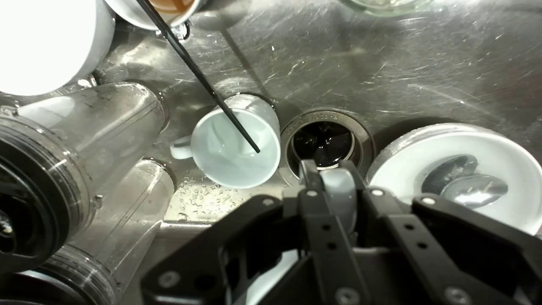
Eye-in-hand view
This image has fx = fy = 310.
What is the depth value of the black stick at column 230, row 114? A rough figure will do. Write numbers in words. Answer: twenty-eight centimetres
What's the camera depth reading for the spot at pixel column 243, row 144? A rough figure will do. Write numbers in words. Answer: thirty-one centimetres
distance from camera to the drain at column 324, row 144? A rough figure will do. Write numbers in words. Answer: thirty-eight centimetres
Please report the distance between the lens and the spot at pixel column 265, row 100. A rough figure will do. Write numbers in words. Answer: thirty-five centimetres
